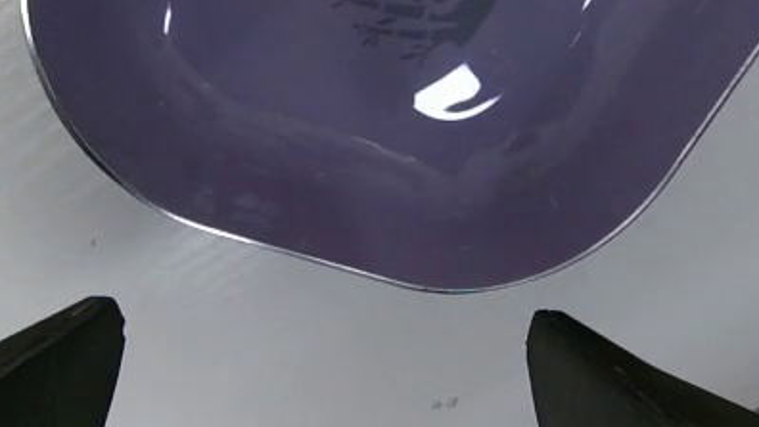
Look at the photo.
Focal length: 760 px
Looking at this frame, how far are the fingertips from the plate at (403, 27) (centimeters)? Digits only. 7.6
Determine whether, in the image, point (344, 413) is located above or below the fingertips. below
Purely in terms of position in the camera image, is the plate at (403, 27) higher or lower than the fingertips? higher
